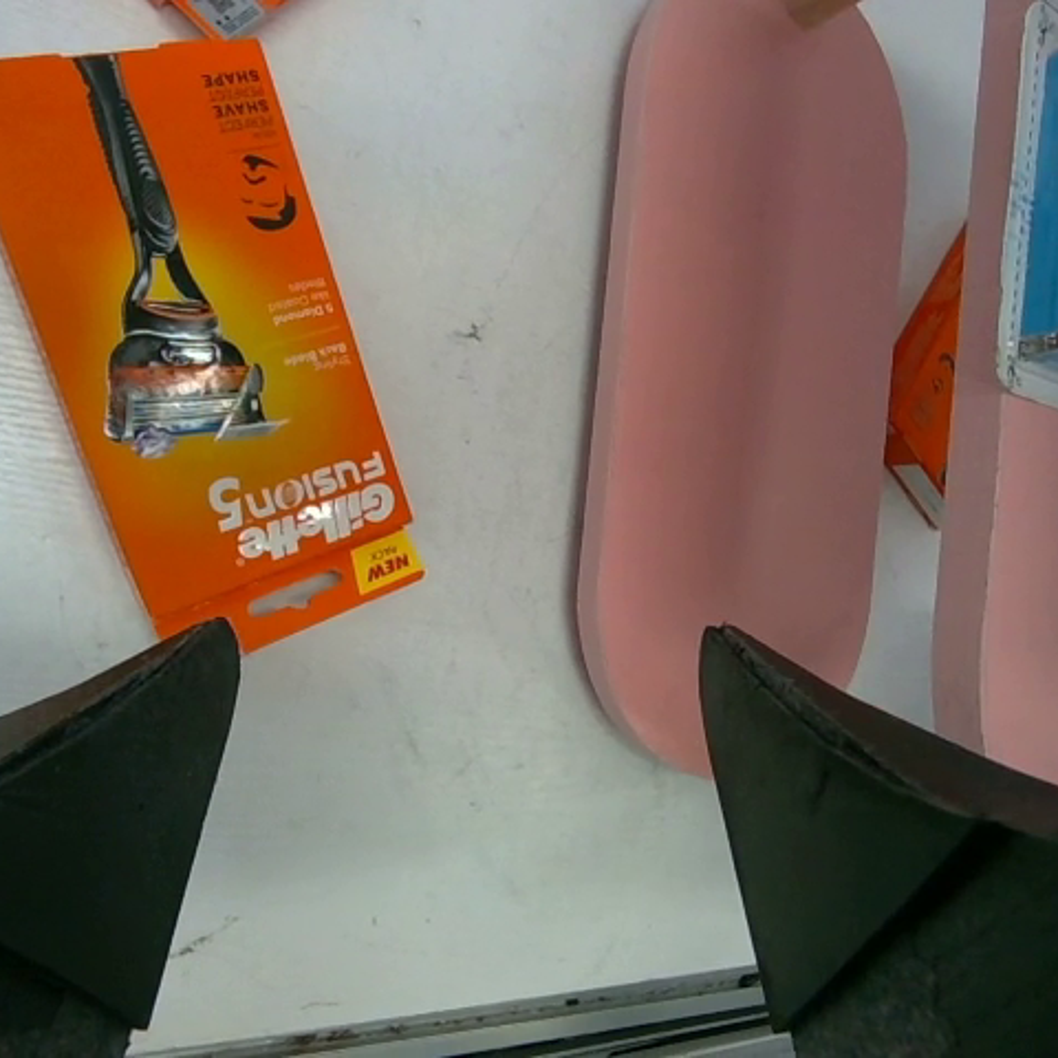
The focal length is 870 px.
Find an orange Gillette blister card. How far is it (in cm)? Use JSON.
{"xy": [139, 177], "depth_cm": 27.5}
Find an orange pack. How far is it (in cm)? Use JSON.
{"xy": [924, 362], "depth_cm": 48.2}
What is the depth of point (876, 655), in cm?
50.5
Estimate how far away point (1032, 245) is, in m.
0.222
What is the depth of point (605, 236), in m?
0.395
